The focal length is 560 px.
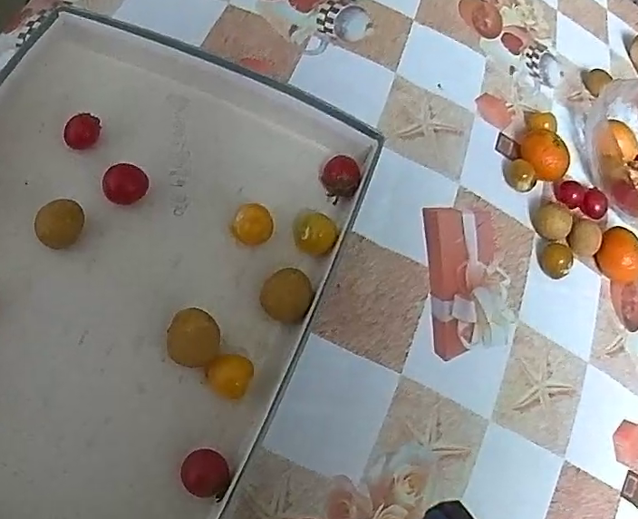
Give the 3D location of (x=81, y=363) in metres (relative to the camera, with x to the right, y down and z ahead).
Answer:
(-0.118, 0.051, 0.256)

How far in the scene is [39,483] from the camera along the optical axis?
0.758 feet

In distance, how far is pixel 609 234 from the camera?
1.180 ft

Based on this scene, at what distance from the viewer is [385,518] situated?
27.4cm

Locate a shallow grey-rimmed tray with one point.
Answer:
(276,357)

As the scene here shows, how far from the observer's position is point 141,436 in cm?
25.3

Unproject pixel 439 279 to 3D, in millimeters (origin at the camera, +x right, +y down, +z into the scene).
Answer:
(73, 10, 331)

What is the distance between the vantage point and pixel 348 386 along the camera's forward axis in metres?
0.294

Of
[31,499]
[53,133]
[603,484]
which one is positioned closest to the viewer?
[31,499]

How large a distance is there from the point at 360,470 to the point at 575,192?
244mm

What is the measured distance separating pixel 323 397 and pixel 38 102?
0.239m

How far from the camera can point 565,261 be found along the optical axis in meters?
0.340

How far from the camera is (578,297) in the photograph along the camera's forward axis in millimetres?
358

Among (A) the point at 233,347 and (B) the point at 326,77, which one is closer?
(A) the point at 233,347

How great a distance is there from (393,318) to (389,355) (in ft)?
0.069

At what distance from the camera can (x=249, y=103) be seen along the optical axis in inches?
12.84

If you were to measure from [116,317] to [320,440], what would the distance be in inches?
4.88

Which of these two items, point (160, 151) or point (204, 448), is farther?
point (160, 151)
